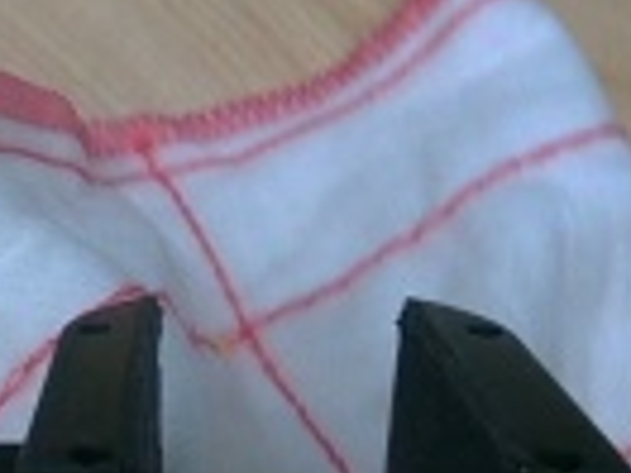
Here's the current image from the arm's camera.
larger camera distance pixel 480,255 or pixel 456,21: pixel 456,21
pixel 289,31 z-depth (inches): 7.7
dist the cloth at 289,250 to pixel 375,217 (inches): 0.6
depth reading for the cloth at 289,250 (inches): 6.7
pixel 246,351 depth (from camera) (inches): 6.2
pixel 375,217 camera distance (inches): 6.8
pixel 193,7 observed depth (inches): 7.8
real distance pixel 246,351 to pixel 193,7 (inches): 2.9
